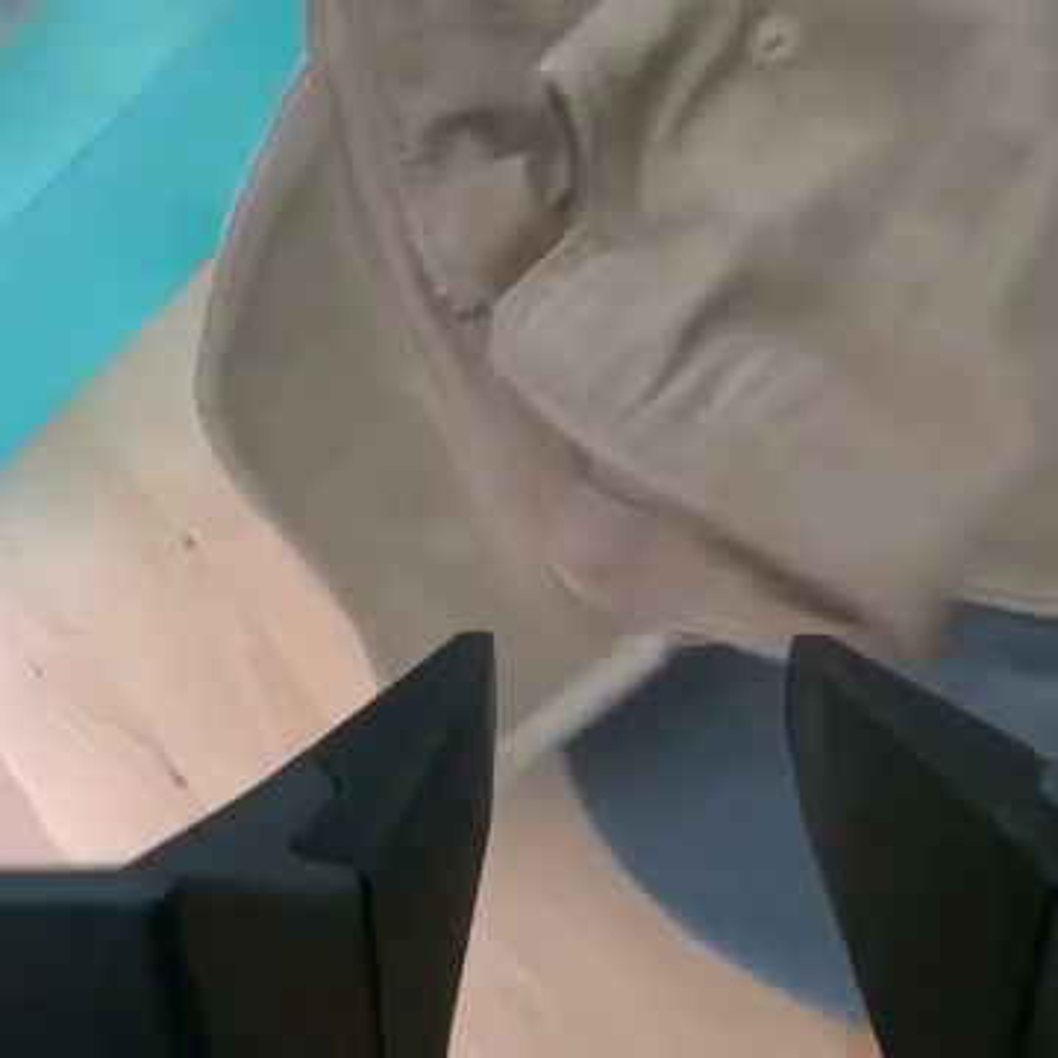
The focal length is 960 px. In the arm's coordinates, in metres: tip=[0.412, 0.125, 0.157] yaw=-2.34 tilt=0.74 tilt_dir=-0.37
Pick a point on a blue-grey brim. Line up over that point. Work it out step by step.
Blue-grey brim: at (724, 800)
Where the gripper would land: (766, 741)
Offset right in the picture ≈ -0.009 m
Offset up in the picture ≈ -0.010 m
Picture right, in the arm's axes = (cos(yaw), sin(yaw)) = (cos(-2.34), sin(-2.34)) = (-0.696, -0.718)
Picture up, in the arm's axes = (-sin(yaw), cos(yaw)) = (0.718, -0.696)
Move = offset right × picture right + offset up × picture up = -0.009 × (-0.696, -0.718) + (-0.010) × (0.718, -0.696) = (-0.001, 0.013) m
Goal = tip + move = (0.412, 0.125) + (-0.001, 0.013) = (0.411, 0.138) m
Length of the move = √((-0.001)² + 0.013²) = 0.013 m
Lined up already (within 0.02 m)? 0.013 < 0.02, so yes
